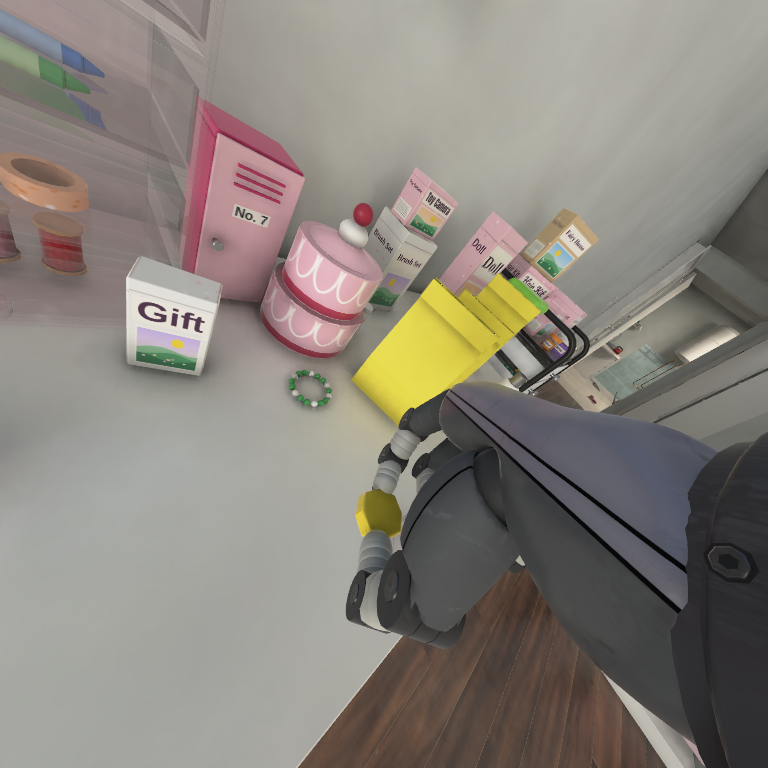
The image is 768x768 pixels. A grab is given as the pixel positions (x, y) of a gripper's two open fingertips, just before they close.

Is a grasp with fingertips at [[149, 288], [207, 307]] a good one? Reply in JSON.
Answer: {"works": false, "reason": "too_narrow"}

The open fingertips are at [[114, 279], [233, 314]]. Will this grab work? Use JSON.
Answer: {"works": true}

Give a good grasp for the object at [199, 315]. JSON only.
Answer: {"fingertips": [[108, 293], [230, 323]]}

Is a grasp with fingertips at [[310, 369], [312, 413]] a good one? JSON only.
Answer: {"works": true}

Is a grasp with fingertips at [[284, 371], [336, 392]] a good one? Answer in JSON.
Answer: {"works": true}

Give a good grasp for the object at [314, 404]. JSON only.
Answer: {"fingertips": [[282, 373], [335, 405]]}

